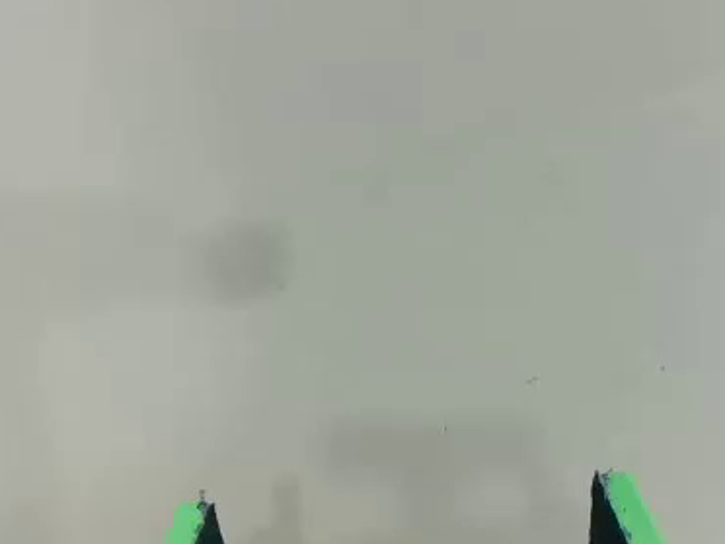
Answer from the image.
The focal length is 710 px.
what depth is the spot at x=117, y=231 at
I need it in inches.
about 10.8 inches
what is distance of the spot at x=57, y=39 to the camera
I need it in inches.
about 11.4 inches
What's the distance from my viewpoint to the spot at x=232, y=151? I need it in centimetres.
about 27.4 centimetres
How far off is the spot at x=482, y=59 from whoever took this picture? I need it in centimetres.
about 27.1 centimetres
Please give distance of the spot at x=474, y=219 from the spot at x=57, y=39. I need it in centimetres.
about 20.1 centimetres
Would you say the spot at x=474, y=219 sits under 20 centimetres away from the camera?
no
